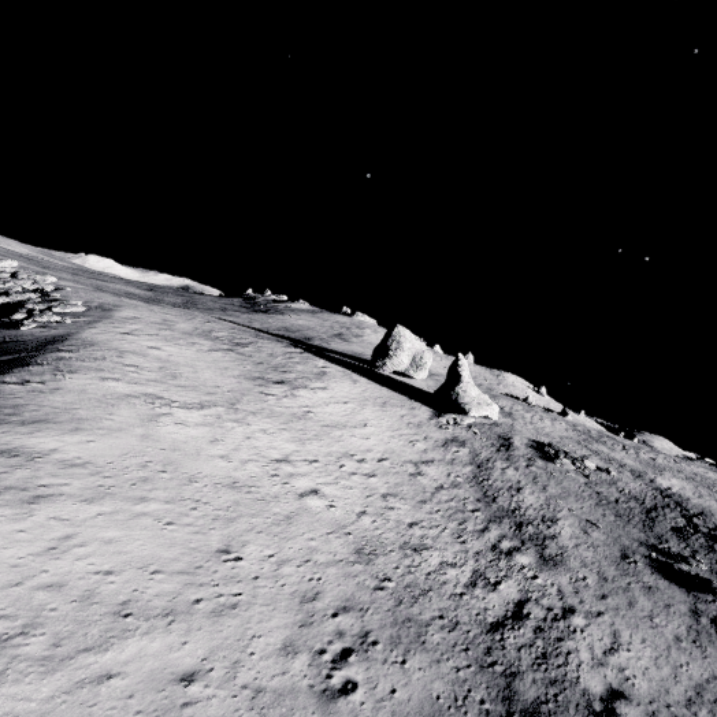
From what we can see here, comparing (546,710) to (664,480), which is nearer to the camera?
(546,710)

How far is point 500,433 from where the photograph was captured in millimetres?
42502

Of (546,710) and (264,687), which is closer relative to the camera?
(264,687)

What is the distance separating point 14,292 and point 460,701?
44.1m

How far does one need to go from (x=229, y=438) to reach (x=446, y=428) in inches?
851

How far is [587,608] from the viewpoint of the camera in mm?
20249

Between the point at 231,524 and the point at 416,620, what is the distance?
815cm

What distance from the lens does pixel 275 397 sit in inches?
1347

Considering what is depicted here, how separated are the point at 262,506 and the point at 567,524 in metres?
20.6

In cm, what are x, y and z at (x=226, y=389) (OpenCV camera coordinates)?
(-928, 228, 3191)

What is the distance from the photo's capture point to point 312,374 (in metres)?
43.7

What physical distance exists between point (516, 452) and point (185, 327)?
33501 mm

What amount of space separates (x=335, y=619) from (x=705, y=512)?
117 ft

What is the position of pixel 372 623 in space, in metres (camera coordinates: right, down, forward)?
(0.55, 9.39, 15.36)

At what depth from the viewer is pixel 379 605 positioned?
54.1 ft

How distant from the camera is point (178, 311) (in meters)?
54.9

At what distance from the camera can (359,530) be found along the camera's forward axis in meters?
21.5

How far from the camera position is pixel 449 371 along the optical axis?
157 ft

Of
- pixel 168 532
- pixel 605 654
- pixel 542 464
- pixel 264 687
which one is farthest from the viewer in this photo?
pixel 542 464

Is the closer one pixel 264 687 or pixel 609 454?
pixel 264 687

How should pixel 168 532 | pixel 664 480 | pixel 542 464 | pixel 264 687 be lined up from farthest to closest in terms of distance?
1. pixel 664 480
2. pixel 542 464
3. pixel 168 532
4. pixel 264 687

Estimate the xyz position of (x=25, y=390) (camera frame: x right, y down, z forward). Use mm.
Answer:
(-15549, 1574, 21736)

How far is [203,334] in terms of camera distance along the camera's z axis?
43.6 meters
